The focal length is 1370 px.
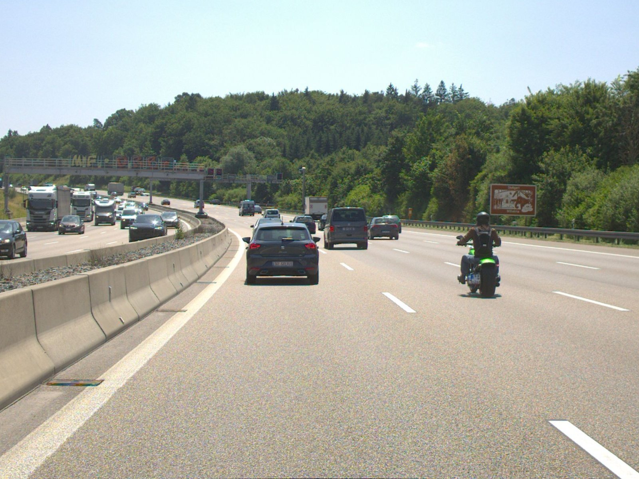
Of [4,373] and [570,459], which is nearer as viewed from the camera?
[570,459]

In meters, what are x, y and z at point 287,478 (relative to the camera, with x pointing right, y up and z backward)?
(-0.19, -1.38, -7.97)

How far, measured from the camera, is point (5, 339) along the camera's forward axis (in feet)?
37.2

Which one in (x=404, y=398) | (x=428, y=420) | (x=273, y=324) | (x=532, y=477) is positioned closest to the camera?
(x=532, y=477)

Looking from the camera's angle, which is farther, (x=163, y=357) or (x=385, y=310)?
(x=385, y=310)

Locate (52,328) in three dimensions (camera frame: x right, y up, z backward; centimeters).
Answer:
(-259, -85, -1327)

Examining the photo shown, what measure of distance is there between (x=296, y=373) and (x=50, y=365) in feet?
7.88

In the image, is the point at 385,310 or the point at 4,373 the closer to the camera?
the point at 4,373

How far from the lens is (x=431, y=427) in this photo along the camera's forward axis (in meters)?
9.96

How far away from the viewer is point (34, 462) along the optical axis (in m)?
8.53

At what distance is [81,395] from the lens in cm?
1164

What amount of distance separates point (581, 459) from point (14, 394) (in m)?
4.58

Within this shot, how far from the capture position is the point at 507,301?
24.6 meters

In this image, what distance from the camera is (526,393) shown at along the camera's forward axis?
1187 cm

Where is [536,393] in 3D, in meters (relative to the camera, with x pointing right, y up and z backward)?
(1.88, -1.33, -11.84)

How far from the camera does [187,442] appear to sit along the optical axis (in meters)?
9.28

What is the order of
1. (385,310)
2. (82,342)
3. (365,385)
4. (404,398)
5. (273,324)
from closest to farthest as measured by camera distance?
(404,398), (365,385), (82,342), (273,324), (385,310)

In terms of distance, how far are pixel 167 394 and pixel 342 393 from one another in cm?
153

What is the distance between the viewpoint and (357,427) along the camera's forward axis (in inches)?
391

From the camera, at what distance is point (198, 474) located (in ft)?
26.8

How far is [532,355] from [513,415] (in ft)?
15.0

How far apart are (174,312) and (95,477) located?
13.7 m

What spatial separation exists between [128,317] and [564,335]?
5.68m
